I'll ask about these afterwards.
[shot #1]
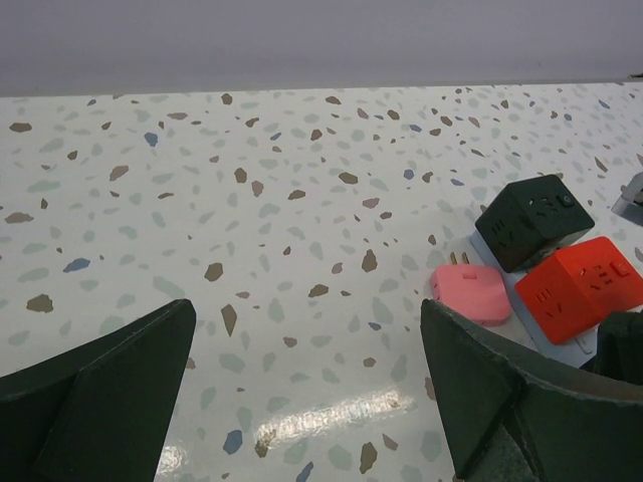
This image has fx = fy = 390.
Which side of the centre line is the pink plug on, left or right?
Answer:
right
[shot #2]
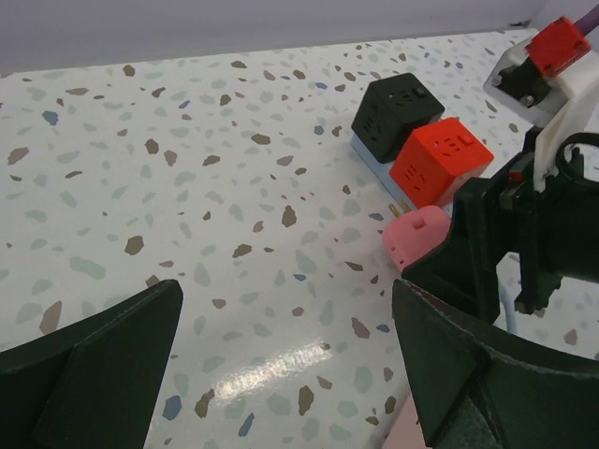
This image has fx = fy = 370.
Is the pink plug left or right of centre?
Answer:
right
